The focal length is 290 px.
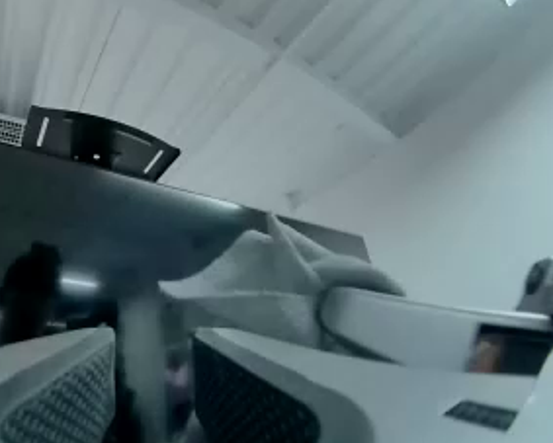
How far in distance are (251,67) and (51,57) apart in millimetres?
1162

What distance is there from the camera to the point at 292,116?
219.6cm

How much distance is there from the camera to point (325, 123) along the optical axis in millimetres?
2396

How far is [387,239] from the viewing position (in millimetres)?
2700

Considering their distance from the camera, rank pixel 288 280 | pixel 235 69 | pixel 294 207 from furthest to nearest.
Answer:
pixel 294 207 → pixel 235 69 → pixel 288 280

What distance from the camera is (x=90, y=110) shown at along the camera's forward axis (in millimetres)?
1551

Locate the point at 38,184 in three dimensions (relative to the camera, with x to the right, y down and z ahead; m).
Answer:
(-0.265, -0.036, 0.257)

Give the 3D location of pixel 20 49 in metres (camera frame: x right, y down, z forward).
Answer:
(-1.316, -0.943, 1.002)

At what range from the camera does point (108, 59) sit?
1300mm

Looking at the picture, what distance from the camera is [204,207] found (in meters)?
0.44

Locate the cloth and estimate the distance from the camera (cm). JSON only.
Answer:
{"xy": [284, 262], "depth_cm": 17.6}

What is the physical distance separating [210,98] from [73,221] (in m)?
1.75

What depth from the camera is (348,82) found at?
216.7 cm

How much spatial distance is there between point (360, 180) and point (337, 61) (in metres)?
1.25

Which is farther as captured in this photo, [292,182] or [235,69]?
[292,182]

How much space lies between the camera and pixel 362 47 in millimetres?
1914

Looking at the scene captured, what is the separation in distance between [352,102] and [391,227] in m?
1.11

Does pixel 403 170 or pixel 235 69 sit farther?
pixel 403 170
